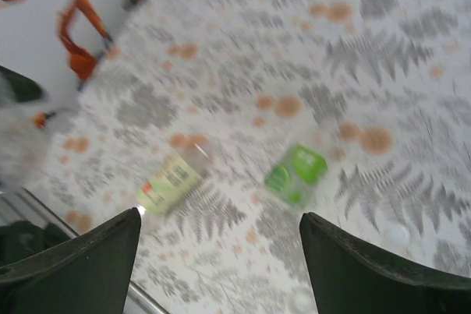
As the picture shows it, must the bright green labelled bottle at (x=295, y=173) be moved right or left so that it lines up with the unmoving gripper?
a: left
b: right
a
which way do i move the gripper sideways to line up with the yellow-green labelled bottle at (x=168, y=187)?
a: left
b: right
a
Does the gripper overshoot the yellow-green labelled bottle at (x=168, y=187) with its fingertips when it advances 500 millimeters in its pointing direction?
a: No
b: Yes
b
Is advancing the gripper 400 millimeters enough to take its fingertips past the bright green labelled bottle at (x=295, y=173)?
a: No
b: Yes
b
